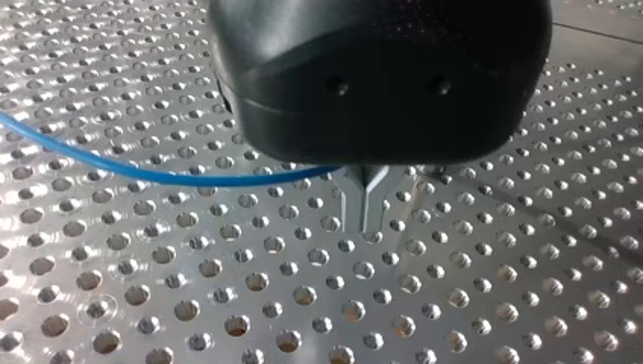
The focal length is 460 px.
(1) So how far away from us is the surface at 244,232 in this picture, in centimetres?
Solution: 20.3
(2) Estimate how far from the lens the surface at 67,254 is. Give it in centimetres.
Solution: 18.6
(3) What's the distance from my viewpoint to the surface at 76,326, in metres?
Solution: 0.167
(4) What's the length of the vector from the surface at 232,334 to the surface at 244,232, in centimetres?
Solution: 4.6
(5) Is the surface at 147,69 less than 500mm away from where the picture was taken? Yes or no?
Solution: yes
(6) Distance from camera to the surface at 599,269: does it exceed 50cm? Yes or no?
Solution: no
